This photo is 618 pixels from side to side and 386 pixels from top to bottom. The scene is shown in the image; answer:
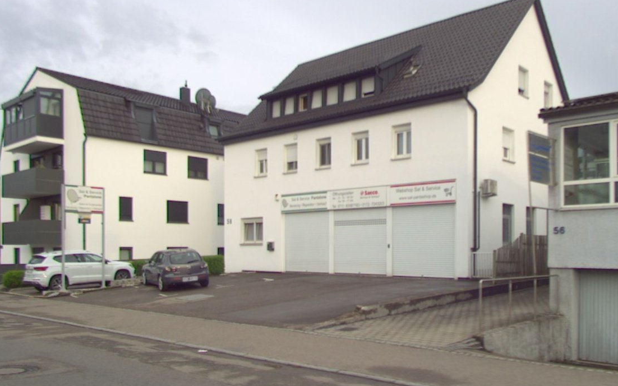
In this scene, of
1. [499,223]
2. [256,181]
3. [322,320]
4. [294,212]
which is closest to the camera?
[322,320]

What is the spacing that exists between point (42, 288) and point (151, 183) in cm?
1246

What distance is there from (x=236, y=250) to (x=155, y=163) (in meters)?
8.89

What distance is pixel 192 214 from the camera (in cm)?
3561

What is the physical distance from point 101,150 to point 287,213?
477 inches

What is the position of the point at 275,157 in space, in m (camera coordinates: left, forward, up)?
(1.59, 27.25, 1.61)

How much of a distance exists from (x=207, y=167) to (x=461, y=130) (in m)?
20.4

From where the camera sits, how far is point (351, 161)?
2398 cm

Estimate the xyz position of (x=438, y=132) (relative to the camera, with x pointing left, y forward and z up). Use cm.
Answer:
(-485, 2095, 219)

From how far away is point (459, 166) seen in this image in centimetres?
2025

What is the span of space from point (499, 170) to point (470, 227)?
11.0 feet

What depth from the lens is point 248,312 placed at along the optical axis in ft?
47.3

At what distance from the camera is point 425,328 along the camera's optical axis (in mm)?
11083

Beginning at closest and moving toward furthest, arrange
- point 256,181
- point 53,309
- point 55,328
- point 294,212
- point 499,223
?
point 55,328 → point 53,309 → point 499,223 → point 294,212 → point 256,181

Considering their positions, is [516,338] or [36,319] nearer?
[516,338]

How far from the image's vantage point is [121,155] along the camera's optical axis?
32550 mm

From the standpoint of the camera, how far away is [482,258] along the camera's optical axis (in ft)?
66.3

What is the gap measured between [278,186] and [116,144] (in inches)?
435

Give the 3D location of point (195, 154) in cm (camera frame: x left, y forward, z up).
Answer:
(710, 3612, 228)

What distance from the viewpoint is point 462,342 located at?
941 cm

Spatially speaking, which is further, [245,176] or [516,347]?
[245,176]

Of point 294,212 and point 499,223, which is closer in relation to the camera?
point 499,223

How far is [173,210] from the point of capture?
3490 centimetres
